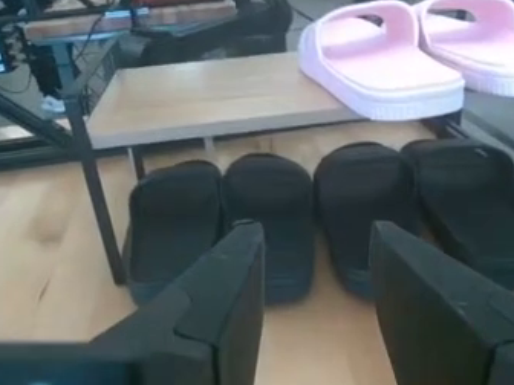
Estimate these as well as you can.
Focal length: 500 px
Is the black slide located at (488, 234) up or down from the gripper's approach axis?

down

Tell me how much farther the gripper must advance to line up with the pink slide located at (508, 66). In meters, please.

0.278 m

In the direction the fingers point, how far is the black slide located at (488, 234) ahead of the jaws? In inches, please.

11.3 in

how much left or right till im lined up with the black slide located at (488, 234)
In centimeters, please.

right by 17.7 cm

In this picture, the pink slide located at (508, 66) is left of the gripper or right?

right

